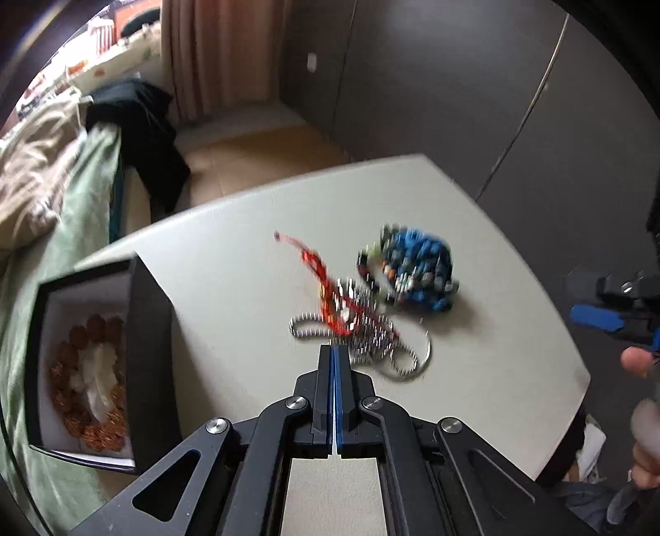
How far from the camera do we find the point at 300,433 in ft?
0.215

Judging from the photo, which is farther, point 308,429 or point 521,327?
point 521,327

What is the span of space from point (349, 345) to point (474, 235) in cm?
18.0

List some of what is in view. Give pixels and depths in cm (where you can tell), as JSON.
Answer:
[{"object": "black box", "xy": [149, 355], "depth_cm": 10.7}, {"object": "silver ball chain", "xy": [371, 342]}]

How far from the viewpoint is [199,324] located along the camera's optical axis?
156mm

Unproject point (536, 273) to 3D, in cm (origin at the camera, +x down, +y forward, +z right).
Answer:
(-3.4, 47.8, 50.9)

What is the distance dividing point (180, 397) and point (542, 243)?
689 millimetres

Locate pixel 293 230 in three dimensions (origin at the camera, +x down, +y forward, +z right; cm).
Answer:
(-4.6, 20.5, -3.2)

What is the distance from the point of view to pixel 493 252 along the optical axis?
0.736 feet

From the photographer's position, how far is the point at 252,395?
139 mm

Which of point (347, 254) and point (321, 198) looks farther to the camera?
point (321, 198)

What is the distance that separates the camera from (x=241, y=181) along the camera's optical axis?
2.833 feet

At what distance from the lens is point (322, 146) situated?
104.7 centimetres

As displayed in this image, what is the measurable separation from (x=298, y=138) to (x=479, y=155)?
34.22 inches

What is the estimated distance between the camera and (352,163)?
995 millimetres

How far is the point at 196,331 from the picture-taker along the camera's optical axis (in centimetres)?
15.3

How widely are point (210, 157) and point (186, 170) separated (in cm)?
17.1

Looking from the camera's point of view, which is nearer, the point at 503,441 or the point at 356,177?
the point at 503,441
